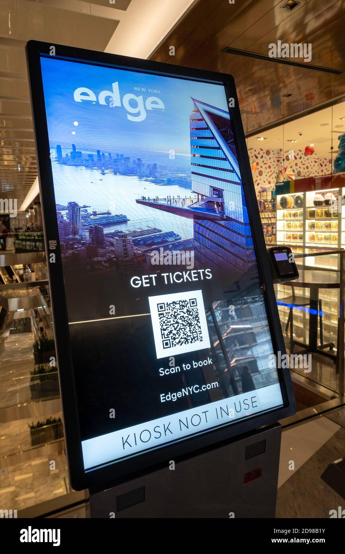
What is the distance between the camera and point (241, 205)? Use m. Roughly is fine. Digits only.
Answer:
1.5
Say the depth of the digital kiosk. Use m. Roughly is fine. Digits only.
Answer:
1.3
What is the depth value of the black screen bezel? Use m. Roughly is fine. Digits only.
Answer:
1.2
